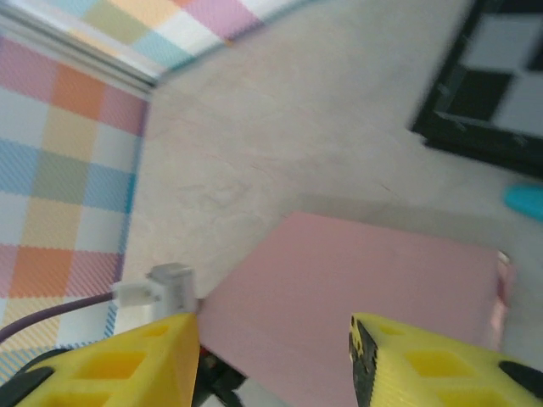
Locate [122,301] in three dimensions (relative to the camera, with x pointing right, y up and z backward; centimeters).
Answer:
(-12.2, -8.2, -28.0)

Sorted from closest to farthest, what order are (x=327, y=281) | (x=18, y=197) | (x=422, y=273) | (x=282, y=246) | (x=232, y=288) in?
(x=422, y=273) < (x=327, y=281) < (x=232, y=288) < (x=282, y=246) < (x=18, y=197)

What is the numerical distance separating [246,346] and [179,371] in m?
0.167

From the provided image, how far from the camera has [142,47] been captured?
0.625m

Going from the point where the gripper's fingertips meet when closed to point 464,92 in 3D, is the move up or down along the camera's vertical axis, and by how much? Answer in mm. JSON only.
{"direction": "up", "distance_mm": 121}

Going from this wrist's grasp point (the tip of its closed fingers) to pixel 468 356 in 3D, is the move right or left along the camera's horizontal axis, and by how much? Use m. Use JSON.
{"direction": "right", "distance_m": 0.039}

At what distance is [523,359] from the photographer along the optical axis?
23.5cm

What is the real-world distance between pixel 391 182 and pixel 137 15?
495 mm

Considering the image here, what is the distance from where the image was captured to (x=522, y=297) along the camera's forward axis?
0.791 ft

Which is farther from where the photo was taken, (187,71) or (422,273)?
(187,71)

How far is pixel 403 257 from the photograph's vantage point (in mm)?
245

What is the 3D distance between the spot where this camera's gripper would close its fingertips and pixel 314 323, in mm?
143

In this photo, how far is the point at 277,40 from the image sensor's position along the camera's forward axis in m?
0.469

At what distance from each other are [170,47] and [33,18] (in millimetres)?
231

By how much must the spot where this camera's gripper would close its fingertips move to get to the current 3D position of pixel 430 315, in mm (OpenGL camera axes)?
(97, -32, -108)

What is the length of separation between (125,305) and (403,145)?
29.3cm

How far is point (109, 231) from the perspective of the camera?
2.251 ft

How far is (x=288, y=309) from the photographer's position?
24.6cm

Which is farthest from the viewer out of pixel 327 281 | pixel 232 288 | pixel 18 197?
pixel 18 197

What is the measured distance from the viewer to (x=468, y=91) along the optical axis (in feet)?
0.829

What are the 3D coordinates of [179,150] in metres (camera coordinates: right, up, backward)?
(-0.155, 0.095, -0.585)

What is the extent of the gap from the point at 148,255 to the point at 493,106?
0.535 metres

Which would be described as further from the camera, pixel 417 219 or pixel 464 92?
pixel 417 219

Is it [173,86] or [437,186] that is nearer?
[437,186]

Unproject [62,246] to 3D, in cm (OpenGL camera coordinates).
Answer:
(-38.4, -7.8, -61.9)

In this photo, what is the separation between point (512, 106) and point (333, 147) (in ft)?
0.571

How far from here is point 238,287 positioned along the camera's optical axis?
0.947 feet
